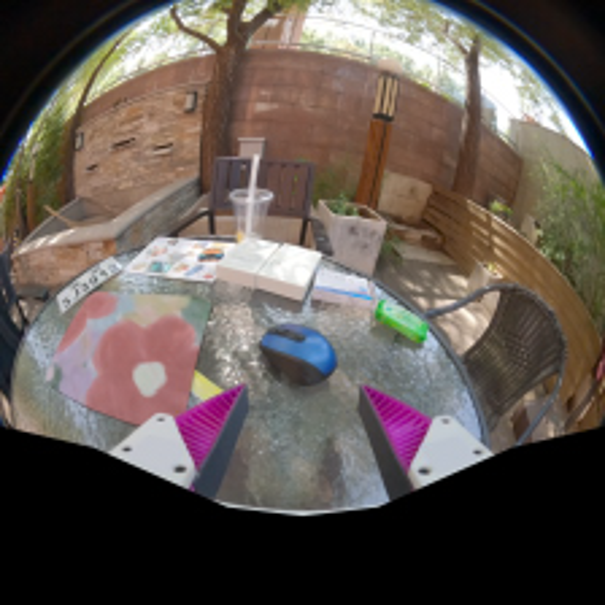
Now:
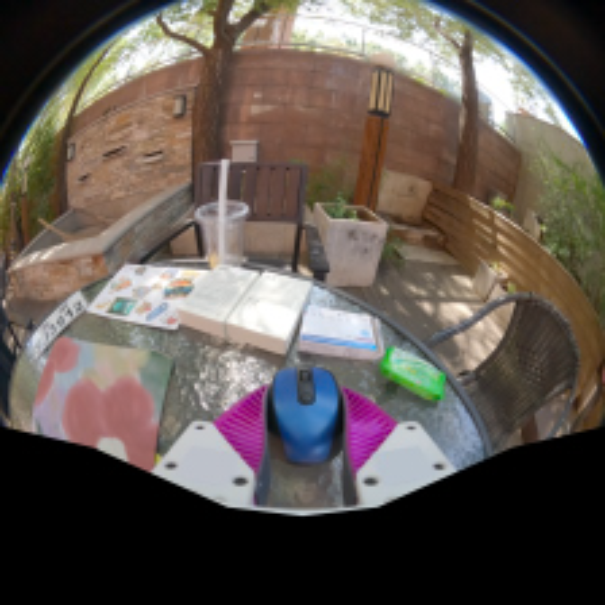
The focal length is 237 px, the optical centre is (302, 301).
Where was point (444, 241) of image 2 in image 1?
[441, 242]
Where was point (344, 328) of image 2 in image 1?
[347, 285]
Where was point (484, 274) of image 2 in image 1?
[479, 274]
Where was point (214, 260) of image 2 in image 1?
[241, 236]
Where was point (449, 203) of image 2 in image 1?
[448, 206]
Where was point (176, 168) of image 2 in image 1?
[184, 162]
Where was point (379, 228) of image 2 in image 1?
[378, 225]
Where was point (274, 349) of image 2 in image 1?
[293, 295]
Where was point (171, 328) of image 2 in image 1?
[209, 280]
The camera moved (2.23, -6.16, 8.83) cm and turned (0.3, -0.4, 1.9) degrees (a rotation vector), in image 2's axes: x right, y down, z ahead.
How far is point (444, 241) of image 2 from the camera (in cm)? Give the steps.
Match in image 1: (441, 242)
Lens distortion: too large to triangulate
Depth by eye ~ 262.0 cm
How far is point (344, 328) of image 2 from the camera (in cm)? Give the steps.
Match in image 1: (347, 285)
Lens distortion: small
With the camera's turn undone = (347, 285) rotated by (-0.3, 0.4, -1.9) degrees = (348, 285)
Disparity in y = 285 - 328 = -43 px
Pixels from centre = 285 - 301 = -16 px
Depth = (focal length * move down - pixels from centre * move ahead) / disparity = (237 * (-6.16) - (-16) * 8.83) / (-43) = (-1459.92 - (-141.28)) / (-43) = -1318.64 / (-43) = 30.7 cm
